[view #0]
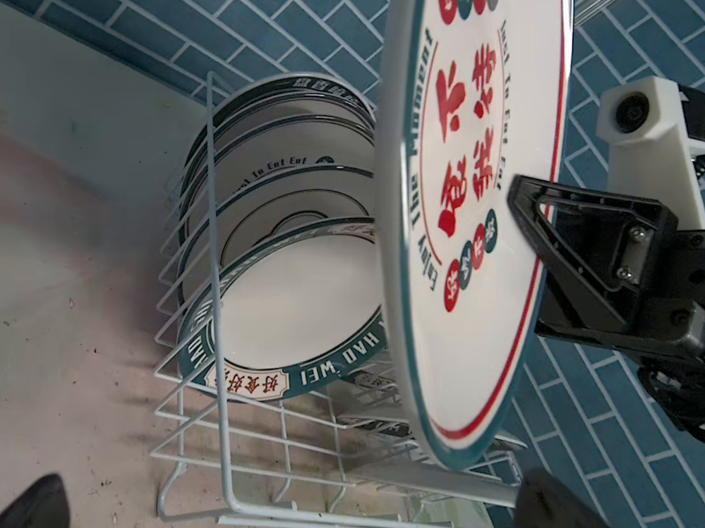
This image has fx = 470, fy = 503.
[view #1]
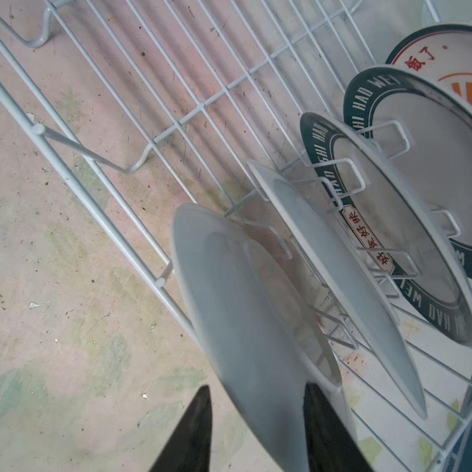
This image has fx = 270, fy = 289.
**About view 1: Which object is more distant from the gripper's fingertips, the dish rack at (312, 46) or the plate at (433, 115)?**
dish rack

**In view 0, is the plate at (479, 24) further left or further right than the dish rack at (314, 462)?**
right

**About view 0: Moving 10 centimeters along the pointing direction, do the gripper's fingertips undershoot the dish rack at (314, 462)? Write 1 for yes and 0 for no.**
1

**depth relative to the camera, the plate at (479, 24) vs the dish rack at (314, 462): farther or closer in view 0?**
closer

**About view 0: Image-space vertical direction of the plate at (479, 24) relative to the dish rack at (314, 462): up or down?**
up

